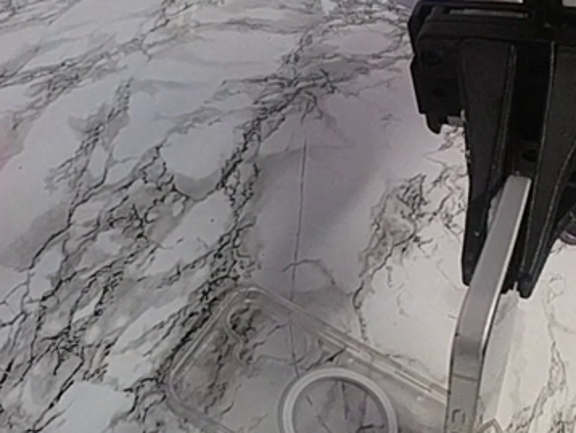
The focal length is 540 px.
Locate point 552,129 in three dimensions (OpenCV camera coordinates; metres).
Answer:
(0.082, -0.027, 0.154)

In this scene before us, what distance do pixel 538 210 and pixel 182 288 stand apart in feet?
0.589

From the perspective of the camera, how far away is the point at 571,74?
15.6cm

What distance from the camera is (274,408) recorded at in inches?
9.19

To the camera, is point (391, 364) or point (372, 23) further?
point (372, 23)

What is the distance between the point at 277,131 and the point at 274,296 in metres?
0.142

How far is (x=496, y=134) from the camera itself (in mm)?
160

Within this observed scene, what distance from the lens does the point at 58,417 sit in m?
0.208

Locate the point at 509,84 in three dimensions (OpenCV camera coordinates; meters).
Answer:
(0.072, -0.043, 0.164)

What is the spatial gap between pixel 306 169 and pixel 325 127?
0.054 m

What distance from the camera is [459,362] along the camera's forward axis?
13.0 centimetres

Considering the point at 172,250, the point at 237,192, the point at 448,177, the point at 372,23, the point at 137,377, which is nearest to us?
the point at 137,377

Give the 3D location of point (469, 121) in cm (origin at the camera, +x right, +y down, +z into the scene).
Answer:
(5.8, -3.1, 16.7)

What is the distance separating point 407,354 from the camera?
0.268 meters

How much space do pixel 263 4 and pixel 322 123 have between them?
8.24 inches

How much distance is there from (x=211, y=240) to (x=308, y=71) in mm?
210

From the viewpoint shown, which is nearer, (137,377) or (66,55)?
(137,377)

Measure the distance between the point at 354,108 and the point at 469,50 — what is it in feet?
0.811

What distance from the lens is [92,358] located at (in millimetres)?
231

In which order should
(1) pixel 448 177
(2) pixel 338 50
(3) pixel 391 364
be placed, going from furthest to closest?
(2) pixel 338 50 > (1) pixel 448 177 > (3) pixel 391 364

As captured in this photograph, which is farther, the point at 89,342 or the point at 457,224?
the point at 457,224

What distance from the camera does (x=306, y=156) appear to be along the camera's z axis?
36.4cm

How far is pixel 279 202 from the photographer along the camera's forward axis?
0.328 m
